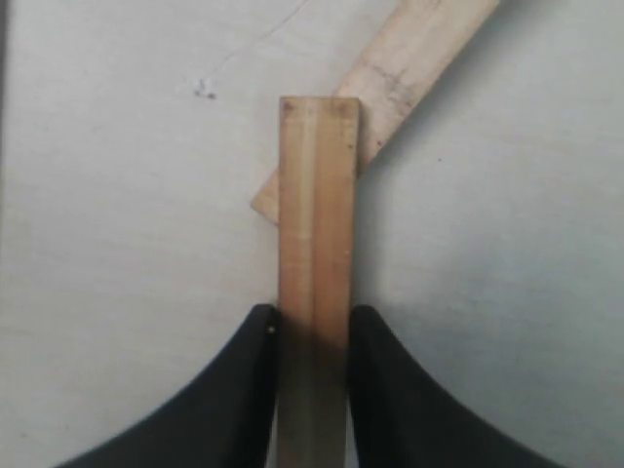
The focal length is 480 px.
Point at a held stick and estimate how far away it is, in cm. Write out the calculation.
Position in the image: (318, 224)
Edges: (279, 281), (350, 284)
Apparent size = sqrt((350 - 279)**2 + (284 - 281)**2) = 71 px
Actual size ~ 1.6 cm
Distance = focal length * actual size / apparent size = 480 * 1.6 / 71 = 10.8 cm
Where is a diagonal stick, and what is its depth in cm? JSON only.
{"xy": [420, 50], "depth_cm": 10.9}
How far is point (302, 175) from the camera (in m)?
0.106
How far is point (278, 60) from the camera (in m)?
0.121
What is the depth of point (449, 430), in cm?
6.8
